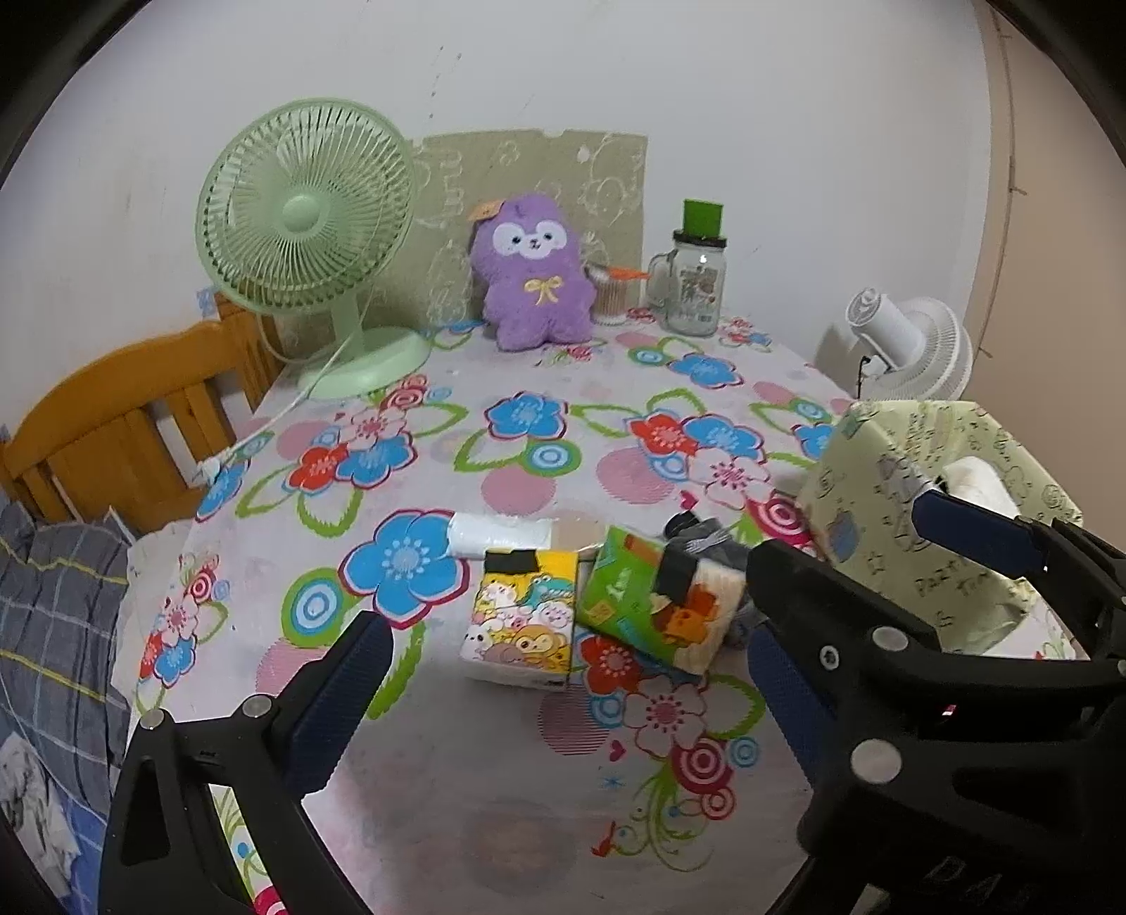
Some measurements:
If a depth cutoff kept only the closer of the small white pack at pixel (x=500, y=532) and the green lid at pixel (x=703, y=219), would the small white pack at pixel (x=500, y=532) be cut out? Answer in JSON.
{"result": "no"}
With x increasing rightward in the image, would sorting the list [the yellow cartoon tissue pack at pixel (x=521, y=620), the green lid at pixel (x=703, y=219)] by ascending x leave it unchanged? Answer in JSON.
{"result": "yes"}
If the grey sock at pixel (x=704, y=543) were in the middle of the frame, which direction, right or left, would the camera turn to put the green desk fan at pixel (x=310, y=233) there instead? Answer in JSON.
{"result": "left"}
Could the gripper sweep through the whole right half of the photo and hit the green desk fan at pixel (x=310, y=233)? Answer in JSON.
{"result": "no"}
